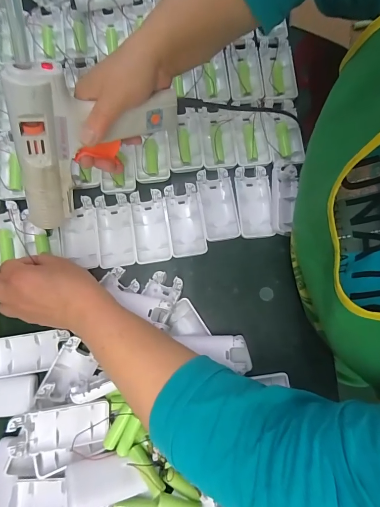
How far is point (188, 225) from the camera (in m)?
0.395
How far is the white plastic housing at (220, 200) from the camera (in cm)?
40.2
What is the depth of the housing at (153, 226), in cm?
40.1
